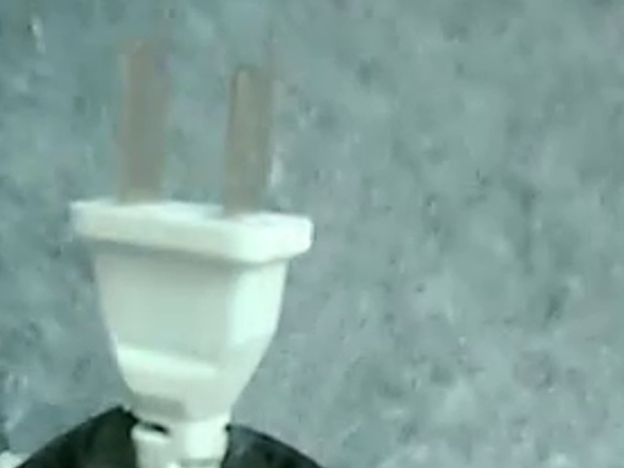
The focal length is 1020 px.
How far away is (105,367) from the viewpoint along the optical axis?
19.6cm

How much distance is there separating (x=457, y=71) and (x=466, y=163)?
18mm

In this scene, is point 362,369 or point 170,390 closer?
point 170,390

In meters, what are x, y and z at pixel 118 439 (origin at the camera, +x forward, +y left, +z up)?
(0.115, 0.022, -0.024)

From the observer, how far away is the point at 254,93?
0.648ft

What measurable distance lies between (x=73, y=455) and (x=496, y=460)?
0.117m

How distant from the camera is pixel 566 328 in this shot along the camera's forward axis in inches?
8.23

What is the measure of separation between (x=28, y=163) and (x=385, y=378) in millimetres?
82

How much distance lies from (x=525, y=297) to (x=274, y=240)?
116 millimetres

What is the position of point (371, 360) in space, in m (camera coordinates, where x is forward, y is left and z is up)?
(0.204, -0.012, -0.025)

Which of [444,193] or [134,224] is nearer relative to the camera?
[134,224]

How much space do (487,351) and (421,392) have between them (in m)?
0.016

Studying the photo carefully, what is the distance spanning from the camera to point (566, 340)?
209mm

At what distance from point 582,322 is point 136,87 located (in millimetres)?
101

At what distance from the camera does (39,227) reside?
0.633ft

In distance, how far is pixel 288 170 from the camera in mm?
199

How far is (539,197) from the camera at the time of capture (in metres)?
0.207

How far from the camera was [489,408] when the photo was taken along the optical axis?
0.681ft

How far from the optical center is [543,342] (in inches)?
8.21

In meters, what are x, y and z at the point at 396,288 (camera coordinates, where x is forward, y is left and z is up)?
(0.204, -0.017, -0.011)

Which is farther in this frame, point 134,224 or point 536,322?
point 536,322
